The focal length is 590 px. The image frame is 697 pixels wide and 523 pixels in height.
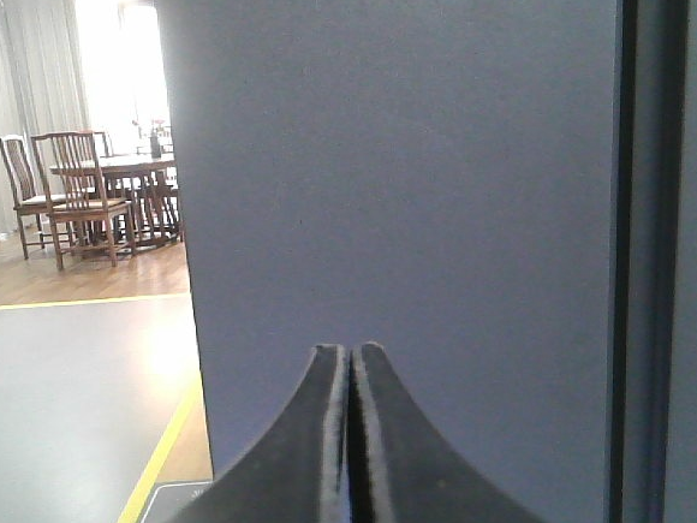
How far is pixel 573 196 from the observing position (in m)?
0.508

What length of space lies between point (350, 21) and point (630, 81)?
231 mm

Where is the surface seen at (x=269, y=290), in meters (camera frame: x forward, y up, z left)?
(0.518, -0.025, 0.069)

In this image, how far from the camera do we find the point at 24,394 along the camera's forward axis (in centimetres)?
235.3

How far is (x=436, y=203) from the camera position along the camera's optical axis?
50.6 centimetres

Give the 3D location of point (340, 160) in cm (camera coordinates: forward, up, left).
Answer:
(49.4, 8.5, 0.7)

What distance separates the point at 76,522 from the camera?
1592mm

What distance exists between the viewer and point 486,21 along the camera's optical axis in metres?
0.465

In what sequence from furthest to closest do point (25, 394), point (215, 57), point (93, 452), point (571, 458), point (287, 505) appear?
point (25, 394) → point (93, 452) → point (571, 458) → point (215, 57) → point (287, 505)

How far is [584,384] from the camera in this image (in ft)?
1.835

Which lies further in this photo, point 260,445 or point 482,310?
point 482,310

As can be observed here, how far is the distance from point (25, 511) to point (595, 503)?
5.279 ft

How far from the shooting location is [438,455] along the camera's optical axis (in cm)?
7.8

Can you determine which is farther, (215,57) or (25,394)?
(25,394)

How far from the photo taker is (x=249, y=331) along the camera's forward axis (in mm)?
526

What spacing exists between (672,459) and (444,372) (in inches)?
8.76

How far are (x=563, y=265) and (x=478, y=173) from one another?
0.374ft

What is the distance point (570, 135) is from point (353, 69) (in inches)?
7.42

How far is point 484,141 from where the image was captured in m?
0.492

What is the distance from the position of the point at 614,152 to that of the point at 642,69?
6.8 centimetres

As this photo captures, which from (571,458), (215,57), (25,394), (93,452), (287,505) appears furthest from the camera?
(25,394)

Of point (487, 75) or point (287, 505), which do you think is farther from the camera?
point (487, 75)

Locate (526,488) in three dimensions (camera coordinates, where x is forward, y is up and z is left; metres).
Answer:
(0.585, -0.220, -0.173)
